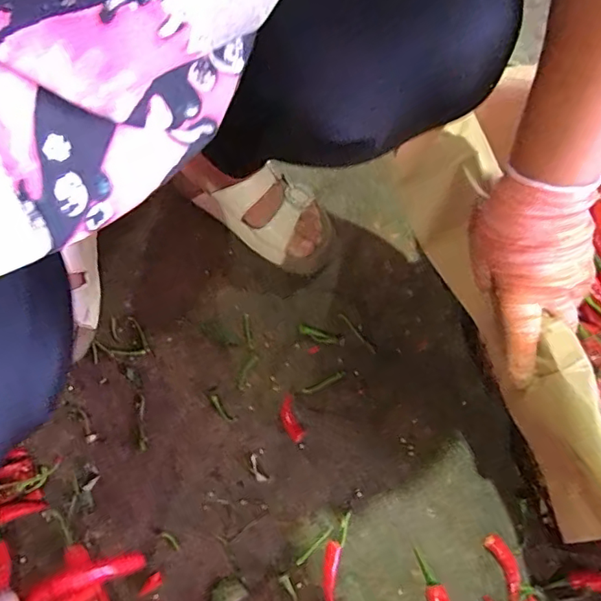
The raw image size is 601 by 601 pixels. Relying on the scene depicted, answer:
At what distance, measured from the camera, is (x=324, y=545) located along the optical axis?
0.505 m

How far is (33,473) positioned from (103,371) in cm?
13.1

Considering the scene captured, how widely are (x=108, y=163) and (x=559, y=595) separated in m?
0.550

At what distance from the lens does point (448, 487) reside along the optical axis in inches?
21.37

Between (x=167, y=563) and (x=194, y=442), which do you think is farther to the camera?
(x=194, y=442)

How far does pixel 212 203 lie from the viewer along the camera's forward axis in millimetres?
695

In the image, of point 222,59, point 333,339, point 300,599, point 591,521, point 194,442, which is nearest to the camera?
point 222,59

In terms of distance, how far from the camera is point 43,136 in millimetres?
239

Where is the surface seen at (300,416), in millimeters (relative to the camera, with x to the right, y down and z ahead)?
(-1, 134, 576)

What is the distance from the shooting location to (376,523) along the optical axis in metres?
0.521

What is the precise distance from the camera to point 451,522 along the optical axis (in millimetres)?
523

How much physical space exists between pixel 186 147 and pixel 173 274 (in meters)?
0.383

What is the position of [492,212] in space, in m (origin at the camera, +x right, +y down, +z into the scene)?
(0.149, -0.068, 0.399)

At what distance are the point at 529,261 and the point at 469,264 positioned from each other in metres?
0.089

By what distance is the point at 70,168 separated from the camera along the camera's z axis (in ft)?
0.830

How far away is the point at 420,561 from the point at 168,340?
14.57 inches

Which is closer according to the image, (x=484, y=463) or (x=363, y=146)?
(x=363, y=146)

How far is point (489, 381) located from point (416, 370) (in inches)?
3.36

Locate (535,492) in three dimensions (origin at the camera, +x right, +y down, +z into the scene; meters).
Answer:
(0.246, 0.203, 0.535)

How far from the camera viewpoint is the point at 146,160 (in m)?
0.291

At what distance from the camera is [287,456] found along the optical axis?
21.73 inches

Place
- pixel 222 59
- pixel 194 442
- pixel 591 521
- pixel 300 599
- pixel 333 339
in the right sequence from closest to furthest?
pixel 222 59, pixel 591 521, pixel 300 599, pixel 194 442, pixel 333 339

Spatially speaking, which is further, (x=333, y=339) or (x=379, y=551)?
(x=333, y=339)
